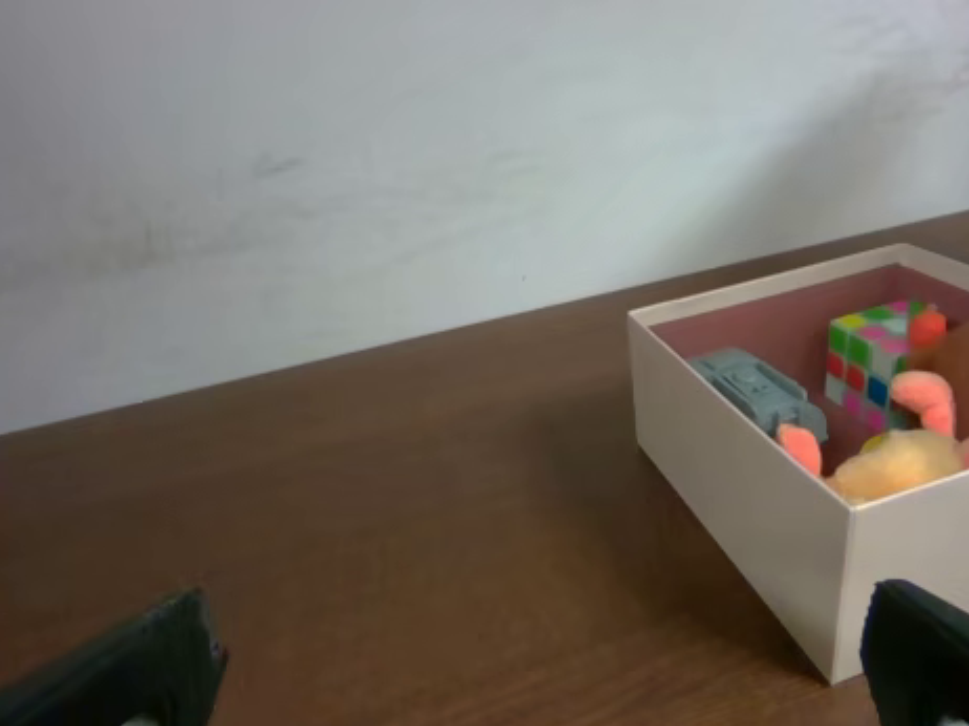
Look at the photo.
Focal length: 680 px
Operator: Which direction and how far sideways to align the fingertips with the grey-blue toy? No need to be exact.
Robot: 4in to the right
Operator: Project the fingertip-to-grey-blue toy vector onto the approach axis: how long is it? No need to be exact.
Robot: approx. 9in
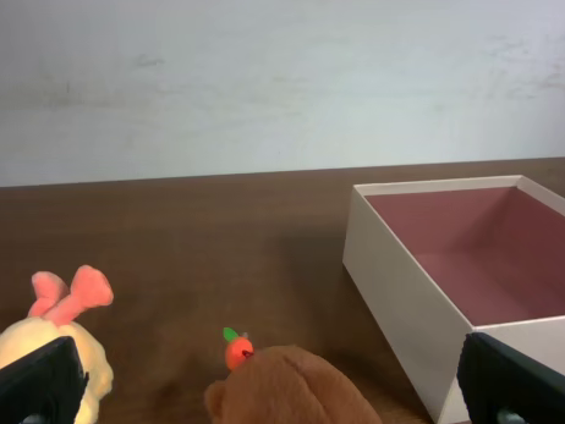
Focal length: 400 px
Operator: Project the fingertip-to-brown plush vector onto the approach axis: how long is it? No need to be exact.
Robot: approx. 2in
